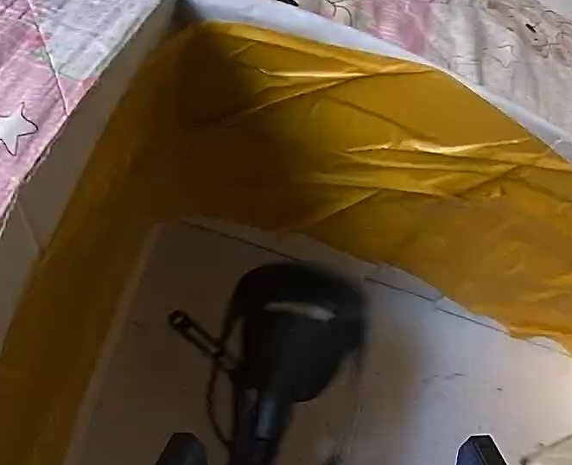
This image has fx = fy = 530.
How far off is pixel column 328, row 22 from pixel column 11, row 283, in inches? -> 3.7 inches
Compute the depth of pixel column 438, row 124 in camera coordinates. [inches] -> 5.6 inches
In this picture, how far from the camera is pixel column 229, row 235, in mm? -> 215 millimetres
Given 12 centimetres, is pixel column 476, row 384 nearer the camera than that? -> No
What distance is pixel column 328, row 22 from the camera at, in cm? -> 12.7 centimetres
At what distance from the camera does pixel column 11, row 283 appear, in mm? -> 93 millimetres
